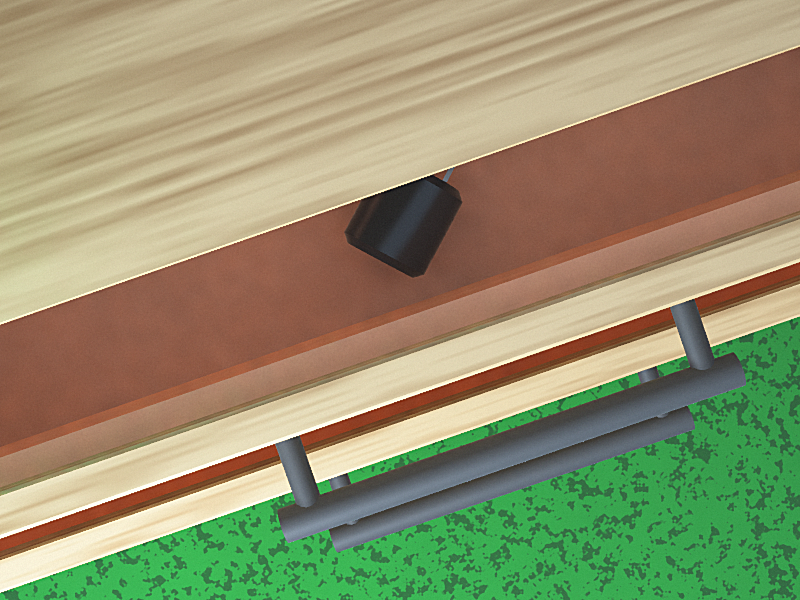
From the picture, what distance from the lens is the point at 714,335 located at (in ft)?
1.54

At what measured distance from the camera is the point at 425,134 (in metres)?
0.34

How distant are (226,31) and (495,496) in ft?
0.79

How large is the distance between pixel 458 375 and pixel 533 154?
0.12m

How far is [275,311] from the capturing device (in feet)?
1.49

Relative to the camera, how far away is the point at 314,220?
45.3 cm

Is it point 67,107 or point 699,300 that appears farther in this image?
point 699,300

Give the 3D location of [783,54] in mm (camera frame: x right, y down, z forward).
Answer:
(131, -84, 452)

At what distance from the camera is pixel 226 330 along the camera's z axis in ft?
1.49

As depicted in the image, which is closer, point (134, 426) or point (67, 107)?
point (67, 107)

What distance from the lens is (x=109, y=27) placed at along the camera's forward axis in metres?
0.34

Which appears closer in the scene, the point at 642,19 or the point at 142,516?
the point at 642,19

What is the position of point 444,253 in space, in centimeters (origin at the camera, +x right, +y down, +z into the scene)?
(1.5, -1.6, 45.4)

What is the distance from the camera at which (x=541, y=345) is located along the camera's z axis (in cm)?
35.6

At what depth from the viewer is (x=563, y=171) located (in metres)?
0.45

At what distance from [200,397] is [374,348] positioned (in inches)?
2.02

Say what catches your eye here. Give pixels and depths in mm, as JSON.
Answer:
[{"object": "plug", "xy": [405, 223], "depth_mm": 420}]

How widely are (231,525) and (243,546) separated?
13 mm
